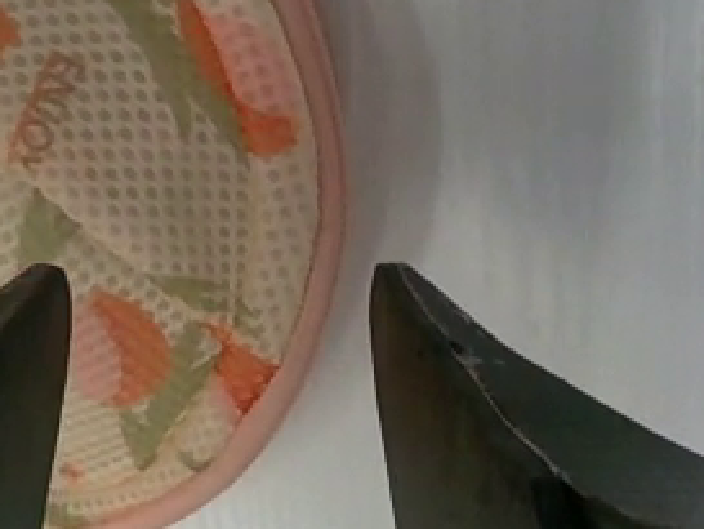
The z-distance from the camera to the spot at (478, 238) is 18.9 cm.
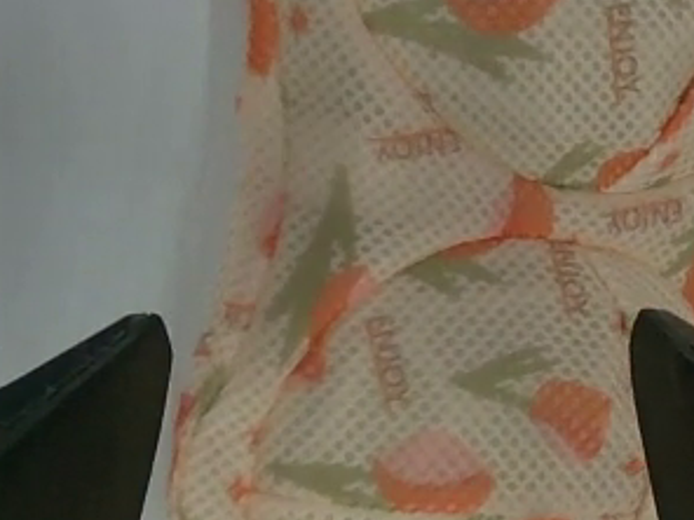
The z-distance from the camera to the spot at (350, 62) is 21.9 cm.
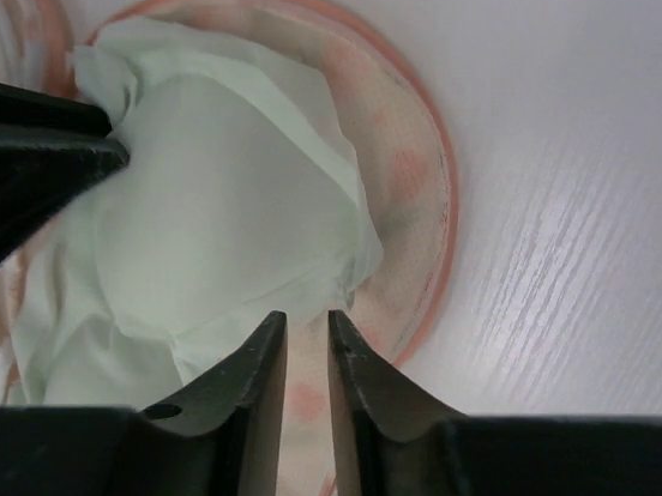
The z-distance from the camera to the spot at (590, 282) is 19.1 cm.
